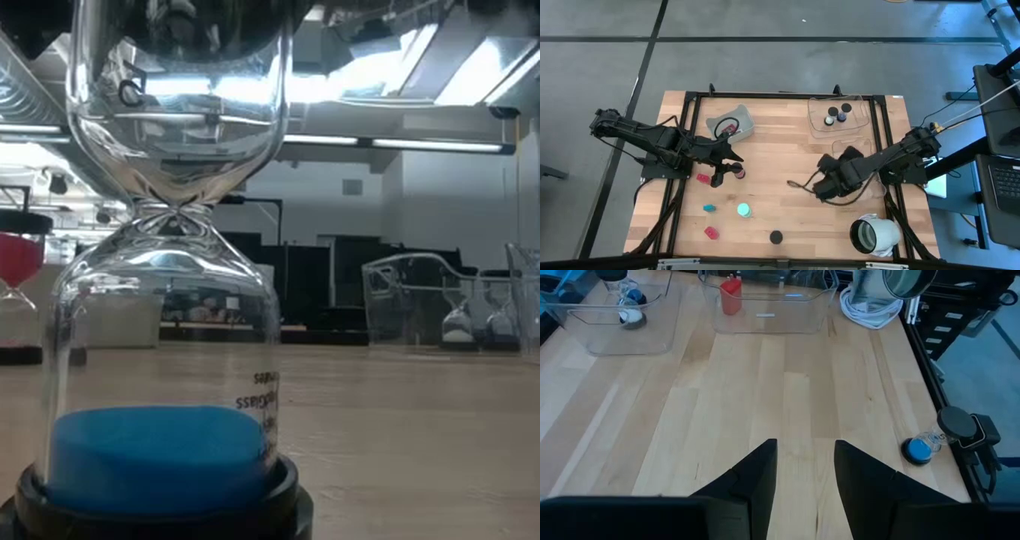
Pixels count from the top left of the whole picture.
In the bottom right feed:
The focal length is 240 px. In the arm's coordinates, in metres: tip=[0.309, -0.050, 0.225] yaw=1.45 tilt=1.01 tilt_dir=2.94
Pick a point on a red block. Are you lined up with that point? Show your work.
Red block: pixel (731, 297)
Going straight down, the gripper lands at: (766, 538)
Gap right in the image ≈ -0.086 m
Gap up in the image ≈ 0.357 m
Image right, in the arm's axes = (cos(yaw), sin(yaw)) = (cos(1.45), sin(1.45)) = (0.121, 0.993)
Image up, in the arm's axes = (-sin(yaw), cos(yaw)) = (-0.993, 0.121)
Move = gap right × image right + gap up × image up = -0.086 × (0.121, 0.993) + 0.357 × (-0.993, 0.121) = (-0.365, -0.042) m
Target = tip + move = (0.309, -0.050) + (-0.365, -0.042) = (-0.056, -0.092) m
Length of the move = √((-0.365)² + (-0.042)²) = 0.367 m
Lined up (within 0.02 m)? 0.367 ≥ 0.02, so no
